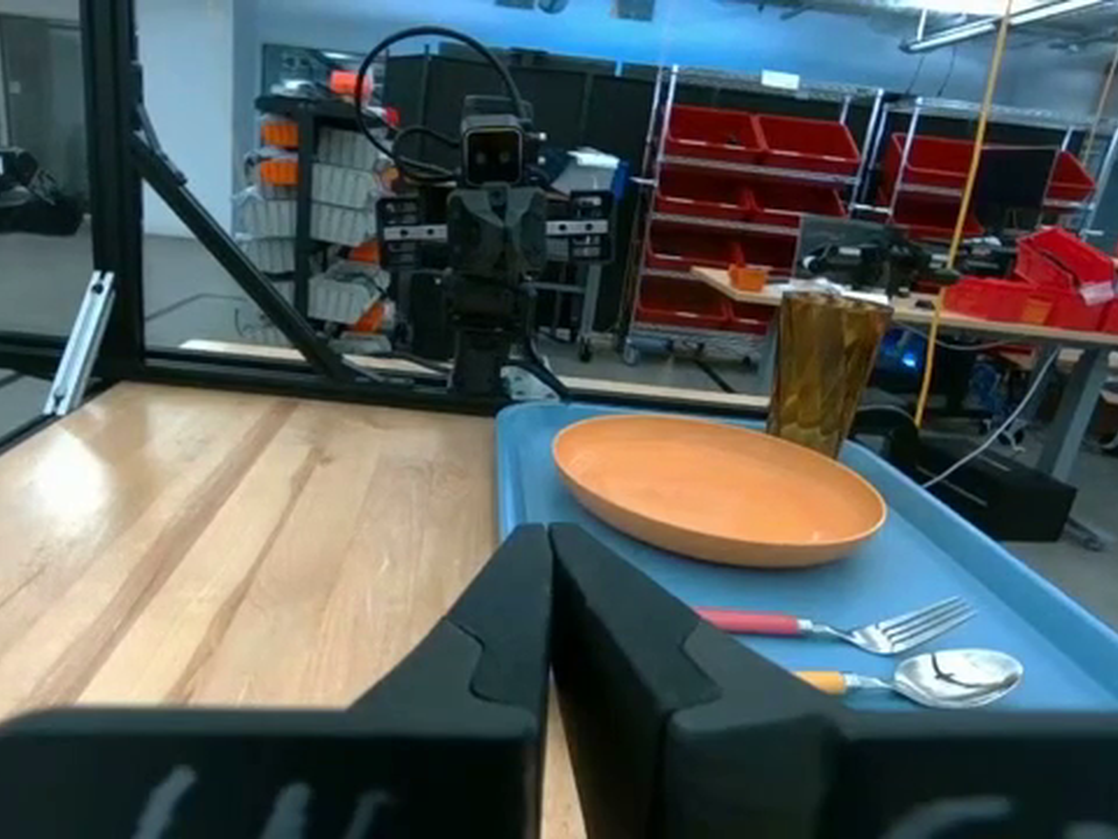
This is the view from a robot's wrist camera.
If this photo were rotated 180 degrees, would the cup end up left of centre?
yes
To bring the cup to the middle of the view, should the viewport pan left or right?
right
